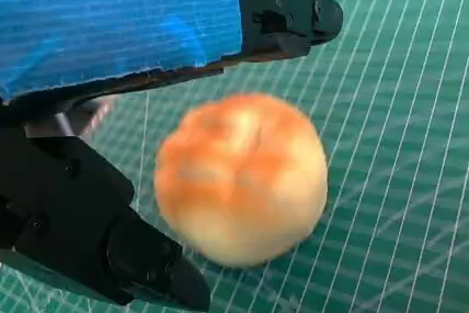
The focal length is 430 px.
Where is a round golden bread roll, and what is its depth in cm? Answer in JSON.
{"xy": [240, 176], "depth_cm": 16.3}
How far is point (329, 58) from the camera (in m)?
0.24
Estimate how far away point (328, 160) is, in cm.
20.4
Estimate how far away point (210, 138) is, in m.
0.18
